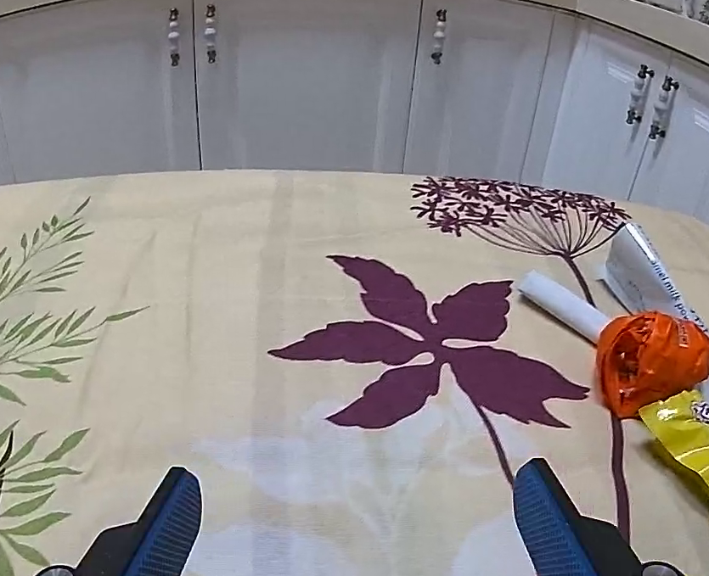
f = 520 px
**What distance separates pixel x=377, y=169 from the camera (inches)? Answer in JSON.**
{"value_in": 44.7}

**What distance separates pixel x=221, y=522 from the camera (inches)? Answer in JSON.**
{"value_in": 6.1}

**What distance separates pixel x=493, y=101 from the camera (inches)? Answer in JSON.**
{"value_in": 42.0}

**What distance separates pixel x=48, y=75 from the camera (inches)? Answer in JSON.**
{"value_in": 33.7}

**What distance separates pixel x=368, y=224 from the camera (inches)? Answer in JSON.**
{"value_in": 12.3}

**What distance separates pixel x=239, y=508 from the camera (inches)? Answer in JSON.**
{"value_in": 6.3}

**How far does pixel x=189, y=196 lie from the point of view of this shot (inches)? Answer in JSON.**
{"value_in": 13.1}

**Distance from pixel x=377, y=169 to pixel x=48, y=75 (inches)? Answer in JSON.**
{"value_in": 29.1}

